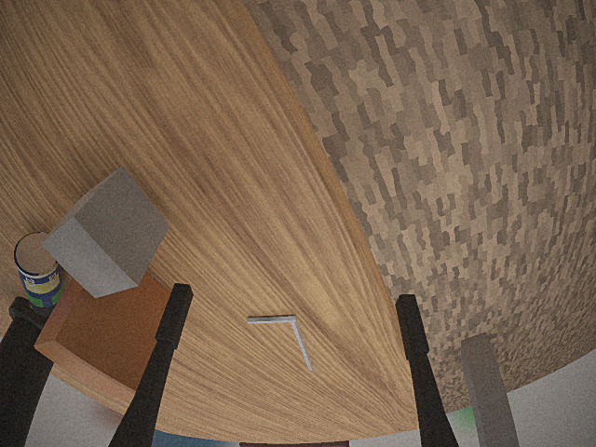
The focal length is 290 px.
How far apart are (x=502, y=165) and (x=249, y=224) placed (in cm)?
105.4

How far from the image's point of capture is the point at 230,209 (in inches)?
4.66

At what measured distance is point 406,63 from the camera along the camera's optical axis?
66.8cm

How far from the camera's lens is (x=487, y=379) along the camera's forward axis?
1312mm

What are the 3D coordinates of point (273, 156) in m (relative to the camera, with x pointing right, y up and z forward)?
(-0.009, 0.024, 0.103)

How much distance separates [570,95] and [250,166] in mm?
1201

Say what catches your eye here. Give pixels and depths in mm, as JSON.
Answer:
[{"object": "block", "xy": [108, 236], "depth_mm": 90}, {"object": "hex key", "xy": [295, 327], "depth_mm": 167}, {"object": "battery", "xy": [38, 273], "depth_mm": 117}]

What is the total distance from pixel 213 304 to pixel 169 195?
78mm

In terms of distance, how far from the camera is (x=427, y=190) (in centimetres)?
92.0

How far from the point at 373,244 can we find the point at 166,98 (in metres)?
1.059

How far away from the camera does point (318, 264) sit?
0.449 ft

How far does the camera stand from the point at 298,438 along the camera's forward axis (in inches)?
18.27

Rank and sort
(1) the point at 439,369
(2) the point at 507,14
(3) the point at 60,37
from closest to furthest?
(3) the point at 60,37, (2) the point at 507,14, (1) the point at 439,369

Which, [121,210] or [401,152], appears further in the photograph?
[401,152]

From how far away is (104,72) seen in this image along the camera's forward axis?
8.0 cm

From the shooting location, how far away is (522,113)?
2.302ft

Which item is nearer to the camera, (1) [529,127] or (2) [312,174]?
(2) [312,174]

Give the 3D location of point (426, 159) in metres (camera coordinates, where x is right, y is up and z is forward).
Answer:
(0.417, 0.206, 0.848)
